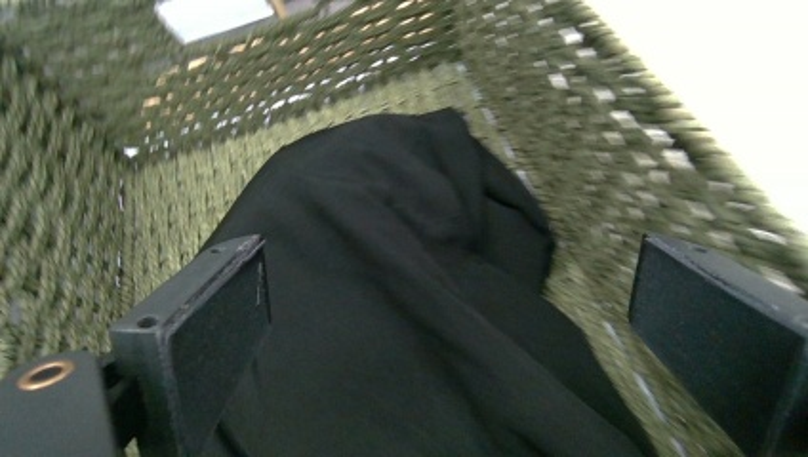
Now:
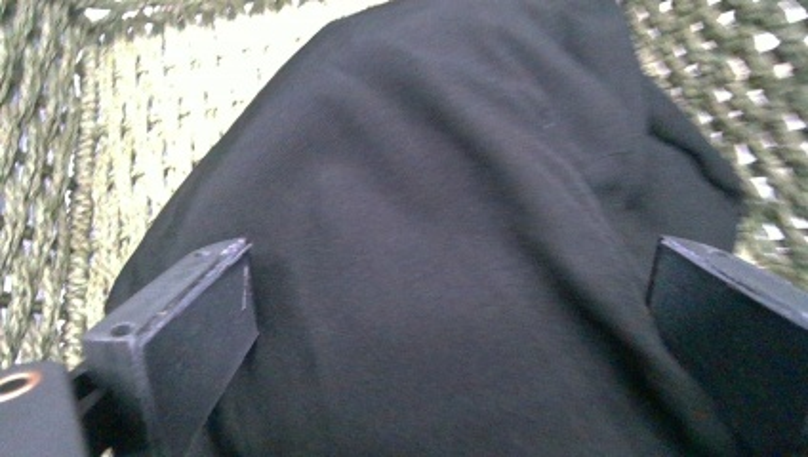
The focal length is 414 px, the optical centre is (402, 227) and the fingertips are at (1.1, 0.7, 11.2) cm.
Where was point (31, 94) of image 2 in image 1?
[94, 216]
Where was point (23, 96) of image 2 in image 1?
[90, 218]
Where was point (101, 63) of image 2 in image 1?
[136, 185]
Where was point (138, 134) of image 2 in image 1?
[162, 232]
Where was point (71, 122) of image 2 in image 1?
[118, 229]
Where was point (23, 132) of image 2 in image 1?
[90, 242]
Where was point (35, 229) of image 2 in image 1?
[99, 305]
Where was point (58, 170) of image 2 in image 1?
[111, 264]
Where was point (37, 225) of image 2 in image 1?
[100, 302]
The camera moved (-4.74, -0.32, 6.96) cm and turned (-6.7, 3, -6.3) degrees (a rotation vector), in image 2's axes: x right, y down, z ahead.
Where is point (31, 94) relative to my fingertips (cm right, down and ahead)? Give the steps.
Match in image 1: (94, 216)
Lens distortion: small
Without the rotation = (94, 216) rotated by (6.7, -3, 6.3) degrees = (60, 129)
Parallax in y = 129 - 94 = 35 px
Pixels from centre = 129 - 227 = -98 px
Depth = (focal length * move down - pixels from centre * move ahead) / parallax = (414 * (-0.32) - (-98) * 6.96) / 35 = (-132.48 - (-682.08)) / 35 = 549.6 / 35 = 15.7 cm
Right of the camera = (x - centre x) * depth / focal length = (31 - 402) * 15.7 / 414 = -14.1 cm
Down from the camera = (y - centre y) * depth / focal length = (94 - 227) * 15.7 / 414 = -5.0 cm
Offset = (right, down, depth) - fingertips = (-14.1, -5.0, 15.7) - (1.1, 0.7, 11.2) = (-15.2, -5.7, 4.5) cm
Between the fingers? no
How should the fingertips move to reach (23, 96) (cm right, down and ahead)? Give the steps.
Match in image 1: (90, 218)
Lens distortion: small
Without the rotation = (90, 218) rotated by (6.7, -3, 6.3) degrees = (55, 130)
Parallax in y = 130 - 96 = 34 px
Pixels from centre = 130 - 227 = -97 px
Depth = (focal length * move down - pixels from centre * move ahead) / parallax = (414 * (-0.32) - (-97) * 6.96) / 34 = (-132.48 - (-675.12)) / 34 = 542.64 / 34 = 16.0 cm
Right of the camera ≈ -14.8 cm
Down from the camera ≈ -5.1 cm
Offset = (right, down, depth) - fingertips = (-14.8, -5.1, 16.0) - (1.1, 0.7, 11.2) = (-15.9, -5.8, 4.8) cm
Between the fingers? no
